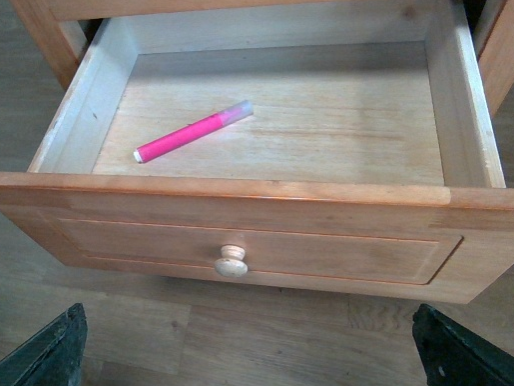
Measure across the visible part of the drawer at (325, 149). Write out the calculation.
Real size ≈ 35.2 cm
Edge pixels: (39, 149), (495, 149)
Size in the image = 495 - 39 = 456 px
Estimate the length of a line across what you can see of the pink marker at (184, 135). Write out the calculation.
Real size ≈ 13.4 cm
Edge pixels: (134, 158), (252, 105)
Size in the image = √((252 - 134)² + (158 - 105)²) = 129 px
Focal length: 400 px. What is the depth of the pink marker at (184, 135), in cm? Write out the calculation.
Distance = focal length × real size / size in the image = 400 × 13.4 / 129 = 41.6 cm
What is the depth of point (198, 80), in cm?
45.7
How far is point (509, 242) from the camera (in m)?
0.234
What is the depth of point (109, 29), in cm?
42.8
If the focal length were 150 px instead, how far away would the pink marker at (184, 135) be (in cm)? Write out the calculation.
Distance = focal length × real size / size in the image = 150 × 13.4 / 129 = 15.6 cm
